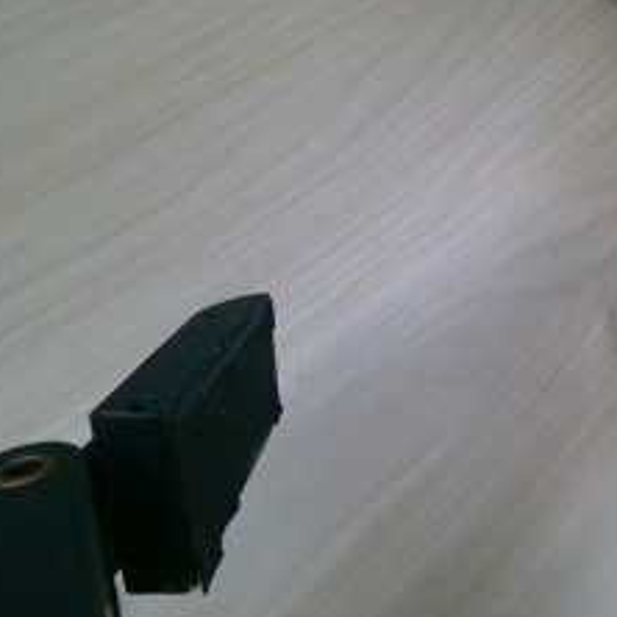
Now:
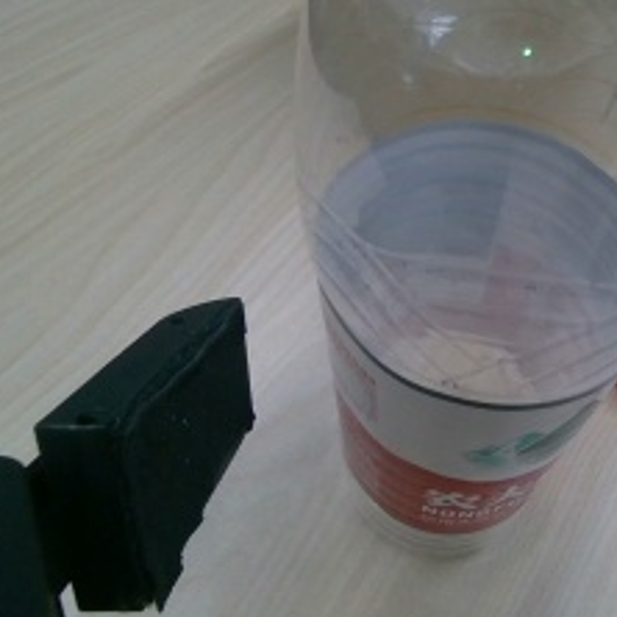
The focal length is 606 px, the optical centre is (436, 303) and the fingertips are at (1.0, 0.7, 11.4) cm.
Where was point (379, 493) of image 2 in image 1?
out of view
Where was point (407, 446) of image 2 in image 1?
out of view
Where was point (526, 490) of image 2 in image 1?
out of view
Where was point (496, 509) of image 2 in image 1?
out of view
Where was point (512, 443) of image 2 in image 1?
out of view
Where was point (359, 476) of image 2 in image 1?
out of view
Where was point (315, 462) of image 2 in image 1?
[574, 293]
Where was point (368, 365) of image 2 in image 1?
out of view
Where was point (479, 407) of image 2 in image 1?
out of view
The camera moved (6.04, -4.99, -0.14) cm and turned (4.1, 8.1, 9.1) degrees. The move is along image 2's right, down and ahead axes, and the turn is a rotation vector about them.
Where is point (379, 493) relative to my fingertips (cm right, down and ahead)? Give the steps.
Match in image 1: out of view, so can't triangulate
Depth ≈ 16.0 cm
Right of the camera = (x - centre x) * depth / focal length = (379 - 436) * 16.0 / 606 = -1.5 cm
Down from the camera = (y - centre y) * depth / focal length = (493 - 303) * 16.0 / 606 = 5.0 cm
Offset = (right, down, depth) - fingertips = (-1.5, 5.0, 16.0) - (1.0, 0.7, 11.4) = (-2.5, 4.3, 4.6) cm
If I closed now, would that point be between the fingertips? no
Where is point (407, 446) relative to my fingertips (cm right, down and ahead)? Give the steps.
Match in image 1: out of view, so can't triangulate
Depth ≈ 12.0 cm
Right of the camera = (x - centre x) * depth / focal length = (407 - 436) * 12.0 / 606 = -0.6 cm
Down from the camera = (y - centre y) * depth / focal length = (446 - 303) * 12.0 / 606 = 2.8 cm
Offset = (right, down, depth) - fingertips = (-0.6, 2.8, 12.0) - (1.0, 0.7, 11.4) = (-1.6, 2.1, 0.6) cm
If I closed now, would that point be between the fingertips? no
